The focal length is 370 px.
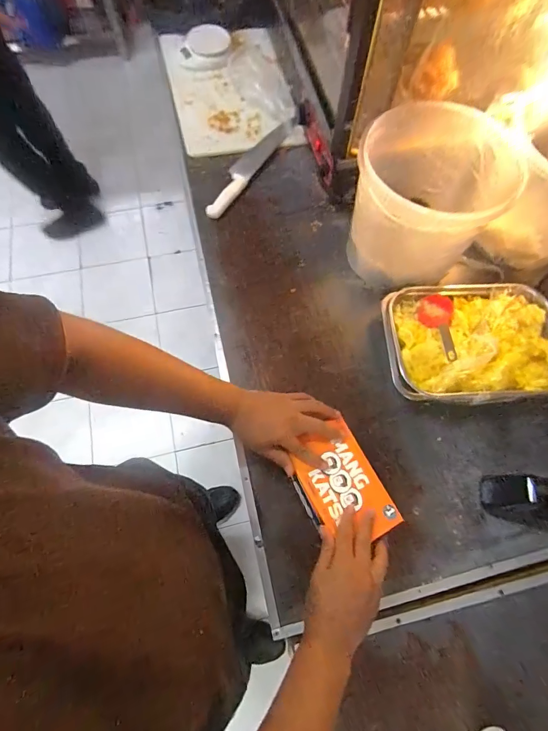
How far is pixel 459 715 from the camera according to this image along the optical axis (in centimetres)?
49.2

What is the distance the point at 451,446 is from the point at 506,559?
17.6cm

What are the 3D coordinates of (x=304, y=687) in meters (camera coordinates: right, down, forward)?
(0.033, 0.342, 0.390)

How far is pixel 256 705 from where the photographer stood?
37.7 centimetres

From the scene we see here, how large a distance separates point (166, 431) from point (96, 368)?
103.6cm

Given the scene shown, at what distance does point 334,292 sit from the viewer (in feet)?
2.402

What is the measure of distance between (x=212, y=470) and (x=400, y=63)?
122.2cm

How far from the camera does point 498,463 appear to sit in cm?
60.6

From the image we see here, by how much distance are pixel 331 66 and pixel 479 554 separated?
968mm

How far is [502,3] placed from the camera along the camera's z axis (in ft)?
1.660

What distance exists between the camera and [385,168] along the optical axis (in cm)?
69.5

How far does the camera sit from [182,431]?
1389 millimetres

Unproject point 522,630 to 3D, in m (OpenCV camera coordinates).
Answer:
(0.352, 0.374, 0.518)

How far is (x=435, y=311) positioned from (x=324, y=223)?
12.06 inches

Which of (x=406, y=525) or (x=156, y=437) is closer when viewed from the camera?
(x=406, y=525)

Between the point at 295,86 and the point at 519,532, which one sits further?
the point at 295,86

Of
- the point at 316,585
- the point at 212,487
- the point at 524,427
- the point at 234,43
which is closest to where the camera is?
the point at 316,585

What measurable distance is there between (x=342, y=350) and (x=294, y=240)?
0.261 m

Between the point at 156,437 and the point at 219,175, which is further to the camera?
the point at 156,437

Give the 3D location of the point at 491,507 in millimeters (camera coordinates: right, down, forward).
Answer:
(338, 219, 568)

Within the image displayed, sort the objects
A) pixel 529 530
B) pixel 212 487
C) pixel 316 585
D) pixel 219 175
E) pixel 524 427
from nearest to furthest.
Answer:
pixel 316 585 → pixel 529 530 → pixel 524 427 → pixel 219 175 → pixel 212 487

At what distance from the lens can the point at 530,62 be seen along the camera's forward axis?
57.0 cm

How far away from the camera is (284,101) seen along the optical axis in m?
0.856
